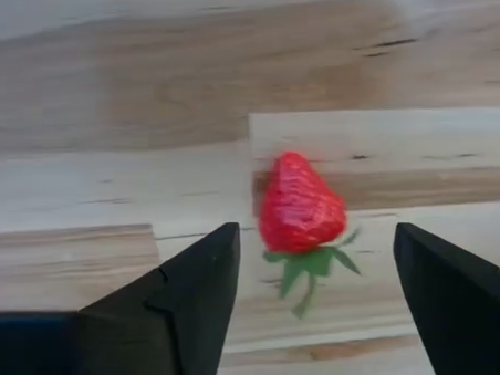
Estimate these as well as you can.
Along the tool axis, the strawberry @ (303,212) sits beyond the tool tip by 0.9 cm.
